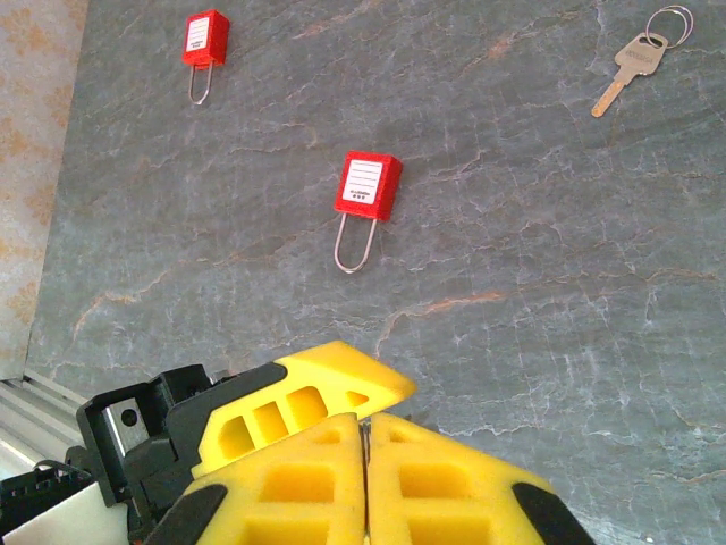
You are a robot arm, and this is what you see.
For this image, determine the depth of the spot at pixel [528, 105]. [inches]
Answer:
Somewhere near 11.3 in.
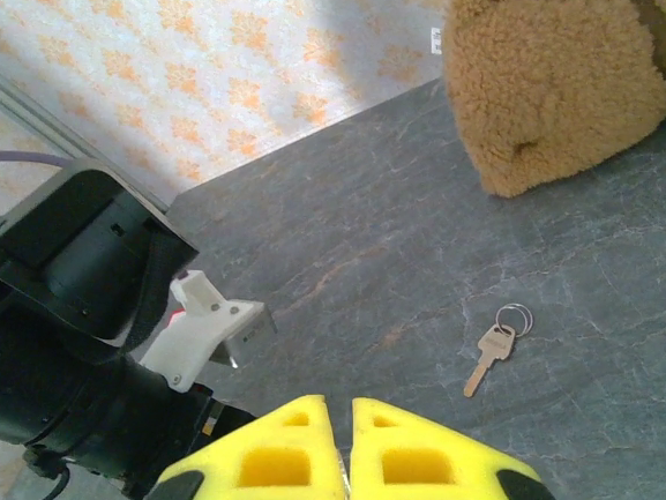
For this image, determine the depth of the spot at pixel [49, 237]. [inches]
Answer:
Somewhere near 7.5 in.
